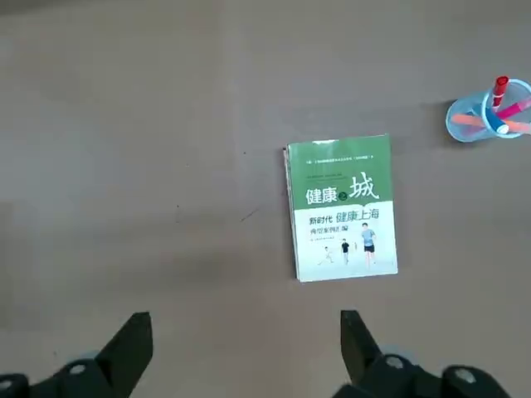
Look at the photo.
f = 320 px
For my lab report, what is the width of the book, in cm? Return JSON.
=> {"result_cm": 17.6}
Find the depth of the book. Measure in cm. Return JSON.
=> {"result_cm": 54.5}
